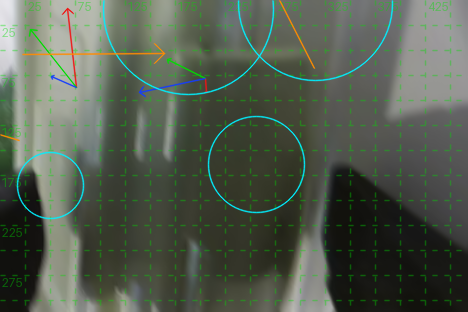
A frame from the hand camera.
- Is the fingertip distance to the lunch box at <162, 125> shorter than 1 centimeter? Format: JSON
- {"estimate": false}
